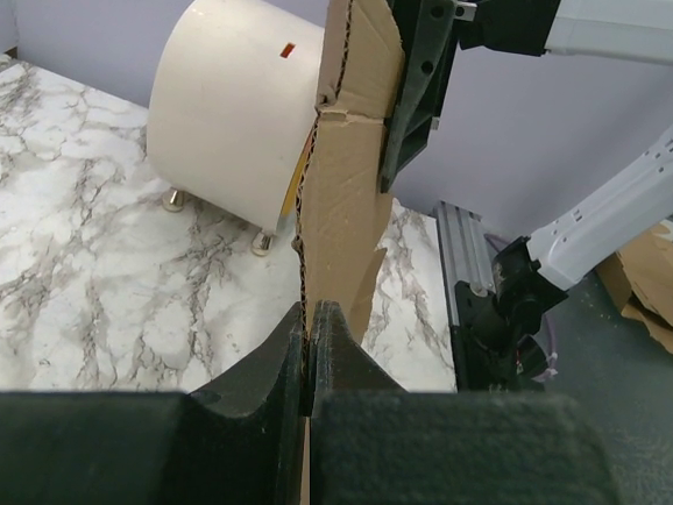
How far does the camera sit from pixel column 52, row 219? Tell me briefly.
Pixel column 52, row 219 is at a depth of 19.7 in.
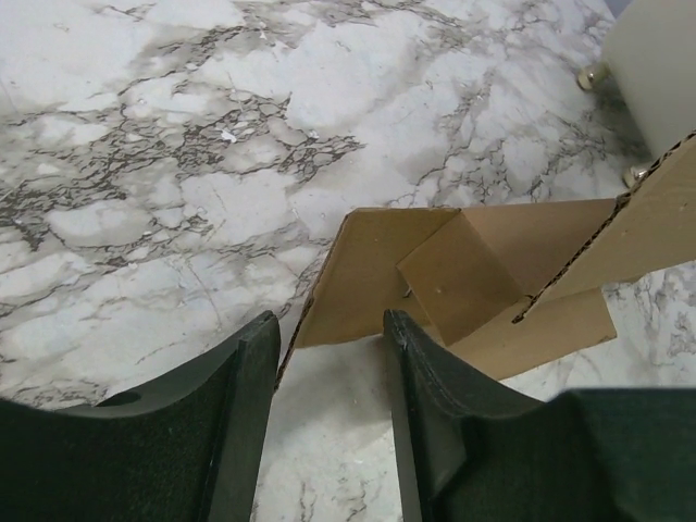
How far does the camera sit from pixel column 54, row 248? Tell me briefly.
Pixel column 54, row 248 is at a depth of 7.1 in.
